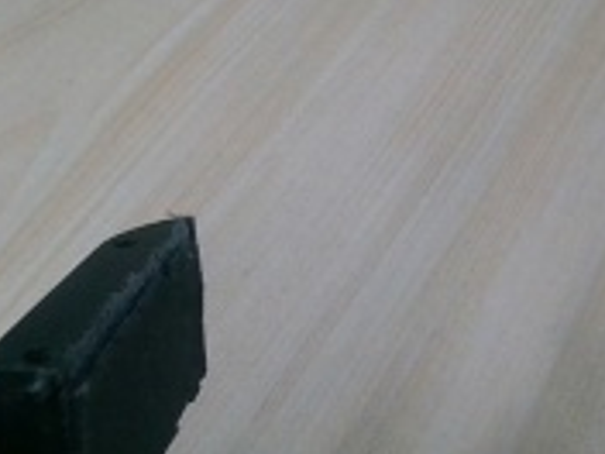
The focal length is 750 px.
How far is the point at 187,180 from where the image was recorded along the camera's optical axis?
0.176 meters

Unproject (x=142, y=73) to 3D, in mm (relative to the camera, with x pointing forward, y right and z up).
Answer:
(195, -39, 39)

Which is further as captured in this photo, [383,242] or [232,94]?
[232,94]

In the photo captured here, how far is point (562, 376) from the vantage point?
0.141m

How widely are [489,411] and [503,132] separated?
7.0 cm

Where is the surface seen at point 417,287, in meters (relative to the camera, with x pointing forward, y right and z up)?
(0.155, 0.024, -0.013)

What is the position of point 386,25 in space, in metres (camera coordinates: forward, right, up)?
(0.199, 0.023, 0.054)

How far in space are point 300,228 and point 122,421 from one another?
0.300 ft

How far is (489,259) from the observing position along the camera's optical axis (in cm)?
15.7

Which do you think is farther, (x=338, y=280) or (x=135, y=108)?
(x=135, y=108)

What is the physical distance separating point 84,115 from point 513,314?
11.3cm

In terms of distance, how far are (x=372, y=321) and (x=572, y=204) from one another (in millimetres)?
53

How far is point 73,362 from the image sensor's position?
0.071 m

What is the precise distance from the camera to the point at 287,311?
0.155 m

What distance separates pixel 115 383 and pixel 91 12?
0.516ft

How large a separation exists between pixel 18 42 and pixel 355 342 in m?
0.123

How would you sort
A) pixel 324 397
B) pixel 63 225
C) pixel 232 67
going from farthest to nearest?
pixel 232 67
pixel 63 225
pixel 324 397

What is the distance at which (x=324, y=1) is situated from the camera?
0.676 feet

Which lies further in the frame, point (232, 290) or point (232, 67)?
point (232, 67)

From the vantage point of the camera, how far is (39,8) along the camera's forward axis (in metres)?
0.213

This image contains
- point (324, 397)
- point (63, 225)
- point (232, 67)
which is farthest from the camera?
point (232, 67)

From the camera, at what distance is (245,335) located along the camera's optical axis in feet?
0.501

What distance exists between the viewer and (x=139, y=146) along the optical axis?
7.19 inches
